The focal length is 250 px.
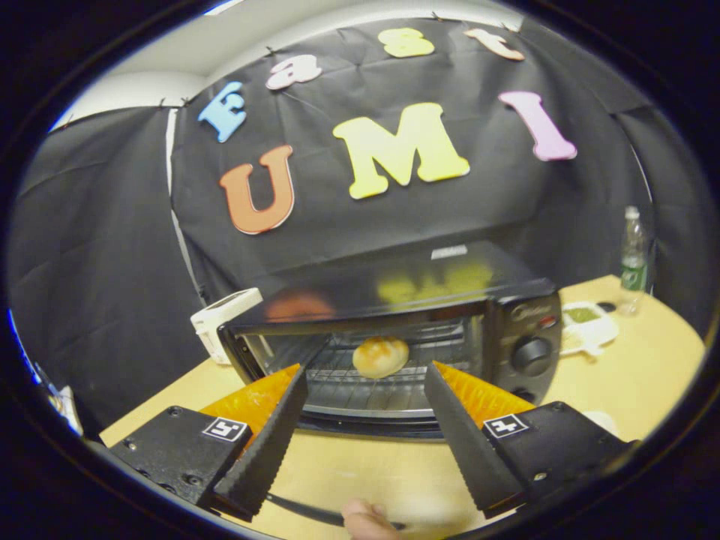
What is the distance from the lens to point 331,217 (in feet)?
2.224

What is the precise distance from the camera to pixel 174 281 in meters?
0.725

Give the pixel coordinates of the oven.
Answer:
(405, 289)

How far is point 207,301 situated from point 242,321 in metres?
0.820

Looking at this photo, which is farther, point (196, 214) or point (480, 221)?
point (196, 214)

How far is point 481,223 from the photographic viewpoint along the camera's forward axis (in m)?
0.561

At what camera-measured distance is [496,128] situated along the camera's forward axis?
485mm

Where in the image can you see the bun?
(381, 356)

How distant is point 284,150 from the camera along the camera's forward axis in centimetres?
66.6

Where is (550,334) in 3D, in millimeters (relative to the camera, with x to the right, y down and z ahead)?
(154, 58, 139)

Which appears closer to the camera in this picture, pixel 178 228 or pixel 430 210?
pixel 430 210

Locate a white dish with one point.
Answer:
(585, 319)

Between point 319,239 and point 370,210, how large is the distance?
179mm

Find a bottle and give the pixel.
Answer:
[632,259]

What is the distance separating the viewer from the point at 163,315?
64.9 centimetres

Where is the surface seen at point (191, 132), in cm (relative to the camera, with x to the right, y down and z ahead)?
(-74.5, -69.8, 66.6)

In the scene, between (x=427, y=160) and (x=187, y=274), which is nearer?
(x=427, y=160)

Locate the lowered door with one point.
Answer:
[367,465]

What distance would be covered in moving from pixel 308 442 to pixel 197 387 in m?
0.332

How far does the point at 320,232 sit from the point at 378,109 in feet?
1.611

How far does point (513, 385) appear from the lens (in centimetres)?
16.3

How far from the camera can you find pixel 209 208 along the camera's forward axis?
2.432 ft
